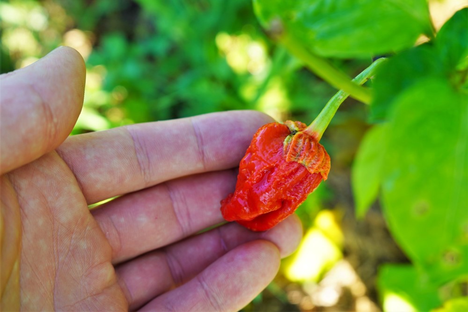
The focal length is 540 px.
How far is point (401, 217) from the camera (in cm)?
15.4
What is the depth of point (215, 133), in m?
0.227
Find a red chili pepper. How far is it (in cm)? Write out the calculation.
Position in the image: (276, 175)
Edges: (238, 223), (308, 135)
Size in pixels = √((308 - 238)² + (223 - 135)²) = 112 px
Real size ≈ 4.1 cm
Distance = focal length × real size / size in pixels = 540 × 4.1 / 112 = 19.8 cm
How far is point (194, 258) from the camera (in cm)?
24.1
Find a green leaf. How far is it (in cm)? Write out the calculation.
Position in the image: (368, 169)
Edges: (358, 216), (378, 125)
Size in pixels = √((378 - 358)² + (216 - 125)²) = 93 px
Real size ≈ 3.9 cm
Distance = focal length × real size / size in pixels = 540 × 3.9 / 93 = 22.6 cm
